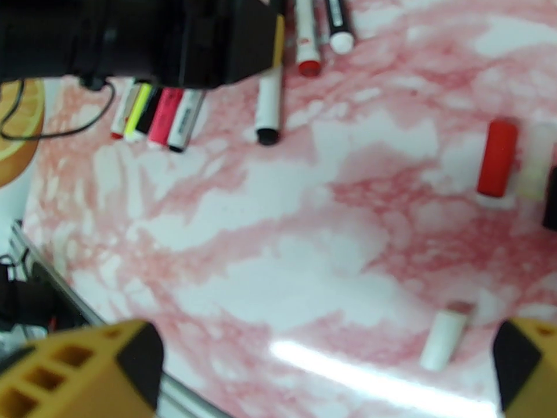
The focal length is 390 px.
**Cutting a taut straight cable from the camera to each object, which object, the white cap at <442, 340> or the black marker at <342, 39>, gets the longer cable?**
The black marker

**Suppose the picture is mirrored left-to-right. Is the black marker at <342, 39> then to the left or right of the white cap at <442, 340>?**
Right

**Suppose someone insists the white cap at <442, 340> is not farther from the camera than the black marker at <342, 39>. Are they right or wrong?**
Right

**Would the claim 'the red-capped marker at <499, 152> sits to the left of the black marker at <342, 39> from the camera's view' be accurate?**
No

